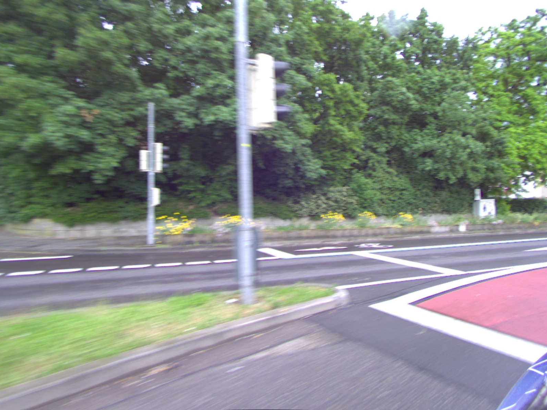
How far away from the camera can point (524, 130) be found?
23.6 meters

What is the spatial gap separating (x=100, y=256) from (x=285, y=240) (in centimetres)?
577

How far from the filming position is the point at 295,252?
985 centimetres

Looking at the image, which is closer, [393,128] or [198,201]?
[198,201]

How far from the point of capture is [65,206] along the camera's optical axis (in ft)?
43.1

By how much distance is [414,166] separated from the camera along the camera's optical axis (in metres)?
21.4

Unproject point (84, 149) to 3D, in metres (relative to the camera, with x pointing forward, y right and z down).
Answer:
(11.63, -6.57, -1.84)

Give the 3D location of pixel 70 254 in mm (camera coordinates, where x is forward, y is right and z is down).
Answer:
(9154, -5523, 1281)

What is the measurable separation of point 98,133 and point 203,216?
17.3 feet

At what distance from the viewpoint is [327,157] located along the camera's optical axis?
652 inches

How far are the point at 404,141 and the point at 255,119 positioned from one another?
17488mm

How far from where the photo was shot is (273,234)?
11918 mm

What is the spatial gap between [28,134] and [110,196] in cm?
487

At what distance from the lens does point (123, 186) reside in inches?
495

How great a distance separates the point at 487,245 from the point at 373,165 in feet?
26.9

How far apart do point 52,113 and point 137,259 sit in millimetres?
4695

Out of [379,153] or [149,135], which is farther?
[379,153]

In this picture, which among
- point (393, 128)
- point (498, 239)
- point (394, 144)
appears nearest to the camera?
point (498, 239)

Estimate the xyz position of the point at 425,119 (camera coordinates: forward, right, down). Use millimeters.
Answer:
(21418, 9557, -5181)

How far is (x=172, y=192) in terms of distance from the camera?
15387 millimetres

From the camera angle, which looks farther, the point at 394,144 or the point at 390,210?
the point at 394,144

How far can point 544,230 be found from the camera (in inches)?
741

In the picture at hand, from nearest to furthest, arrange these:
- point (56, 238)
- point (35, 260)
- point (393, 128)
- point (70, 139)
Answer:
point (35, 260)
point (70, 139)
point (56, 238)
point (393, 128)
